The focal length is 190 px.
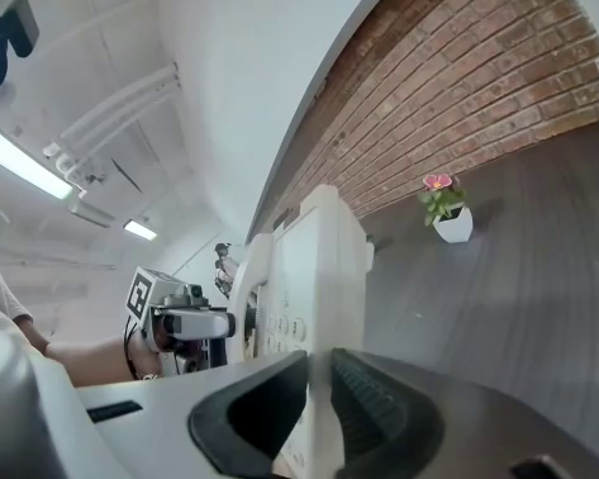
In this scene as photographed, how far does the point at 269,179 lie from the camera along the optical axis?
5.228 feet

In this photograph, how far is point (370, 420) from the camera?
0.187 feet

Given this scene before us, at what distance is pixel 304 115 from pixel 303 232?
1.071m

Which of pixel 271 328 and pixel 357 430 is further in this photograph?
pixel 271 328

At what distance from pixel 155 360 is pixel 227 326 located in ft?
0.504

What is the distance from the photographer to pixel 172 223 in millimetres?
4380

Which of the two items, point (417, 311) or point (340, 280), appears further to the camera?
point (417, 311)

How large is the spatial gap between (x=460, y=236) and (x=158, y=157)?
3.480m

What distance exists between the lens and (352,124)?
2.738 ft

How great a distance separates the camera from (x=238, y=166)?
1.774 m

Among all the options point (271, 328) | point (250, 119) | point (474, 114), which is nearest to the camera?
point (271, 328)

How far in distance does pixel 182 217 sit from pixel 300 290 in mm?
5266

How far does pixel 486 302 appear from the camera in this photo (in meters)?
0.197

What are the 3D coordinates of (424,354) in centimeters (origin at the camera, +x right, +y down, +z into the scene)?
(18.7, 17.1, 22.0)

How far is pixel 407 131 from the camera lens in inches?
26.14

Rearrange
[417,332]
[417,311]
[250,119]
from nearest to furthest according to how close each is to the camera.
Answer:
1. [417,332]
2. [417,311]
3. [250,119]

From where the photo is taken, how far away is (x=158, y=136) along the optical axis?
7.055 feet

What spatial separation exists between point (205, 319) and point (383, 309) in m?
0.355

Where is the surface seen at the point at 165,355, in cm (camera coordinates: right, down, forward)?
(-17.8, 14.4, 19.8)

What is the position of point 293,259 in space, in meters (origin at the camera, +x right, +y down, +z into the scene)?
(-0.005, 0.014, 0.142)

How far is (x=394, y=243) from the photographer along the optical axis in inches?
22.95

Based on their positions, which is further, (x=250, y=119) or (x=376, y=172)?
(x=250, y=119)

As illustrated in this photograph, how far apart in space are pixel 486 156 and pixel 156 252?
559.4cm
